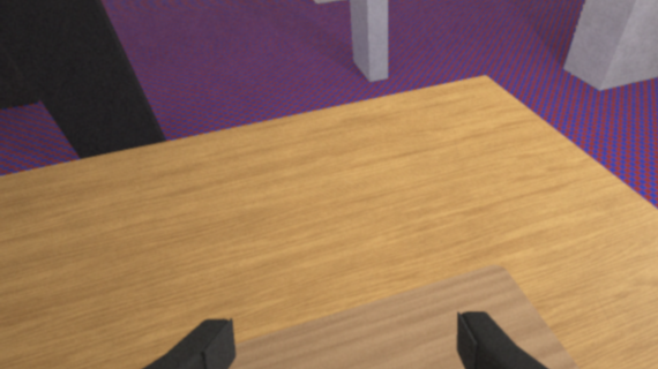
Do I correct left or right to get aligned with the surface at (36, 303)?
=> left
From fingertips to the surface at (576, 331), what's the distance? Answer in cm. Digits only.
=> 26.3
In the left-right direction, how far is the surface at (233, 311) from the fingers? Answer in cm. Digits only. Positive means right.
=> -11.0
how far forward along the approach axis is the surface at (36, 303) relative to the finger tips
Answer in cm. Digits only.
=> 21.4
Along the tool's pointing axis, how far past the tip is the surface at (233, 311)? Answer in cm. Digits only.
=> 20.1
